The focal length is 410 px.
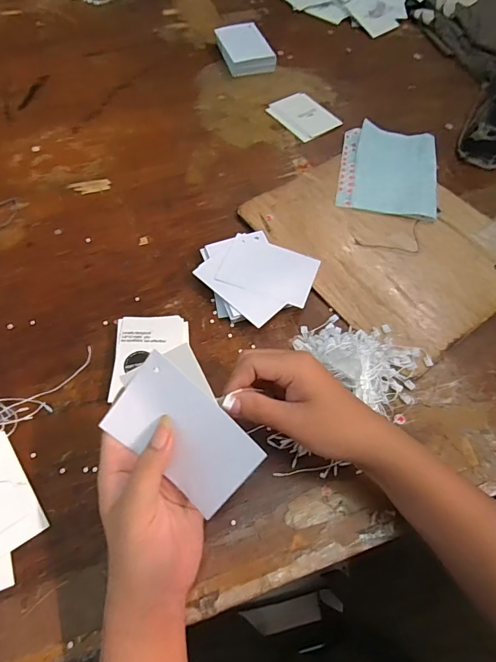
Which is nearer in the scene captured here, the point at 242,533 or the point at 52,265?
the point at 242,533

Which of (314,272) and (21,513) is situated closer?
(21,513)

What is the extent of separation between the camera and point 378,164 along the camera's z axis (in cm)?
55.2

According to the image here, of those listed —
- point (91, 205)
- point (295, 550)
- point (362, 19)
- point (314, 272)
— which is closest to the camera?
point (295, 550)

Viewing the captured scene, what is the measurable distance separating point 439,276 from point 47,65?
668 mm

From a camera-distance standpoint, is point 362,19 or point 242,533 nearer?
point 242,533

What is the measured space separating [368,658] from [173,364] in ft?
1.342

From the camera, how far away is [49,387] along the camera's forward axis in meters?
0.392

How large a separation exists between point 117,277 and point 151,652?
1.134 feet

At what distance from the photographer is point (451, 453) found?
1.227 ft

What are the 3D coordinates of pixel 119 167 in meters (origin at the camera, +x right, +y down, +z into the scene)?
(-0.170, -0.216, 0.544)

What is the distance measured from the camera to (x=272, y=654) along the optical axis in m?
0.502

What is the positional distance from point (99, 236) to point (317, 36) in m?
0.557

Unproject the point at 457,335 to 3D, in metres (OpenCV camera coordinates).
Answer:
(0.219, 0.004, 0.428)

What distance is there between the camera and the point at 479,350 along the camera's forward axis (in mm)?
425

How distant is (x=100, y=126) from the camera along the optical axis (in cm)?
58.8

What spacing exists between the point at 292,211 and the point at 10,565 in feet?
1.476

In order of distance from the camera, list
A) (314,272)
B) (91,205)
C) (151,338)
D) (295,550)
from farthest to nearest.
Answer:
1. (91,205)
2. (314,272)
3. (151,338)
4. (295,550)

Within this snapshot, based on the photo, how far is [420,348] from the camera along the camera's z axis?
16.33 inches

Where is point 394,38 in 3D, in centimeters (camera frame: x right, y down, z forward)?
(25.8, -51.4, 72.3)

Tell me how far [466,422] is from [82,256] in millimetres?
445

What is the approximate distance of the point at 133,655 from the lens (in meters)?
0.251

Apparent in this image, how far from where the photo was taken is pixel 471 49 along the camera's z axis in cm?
69.0
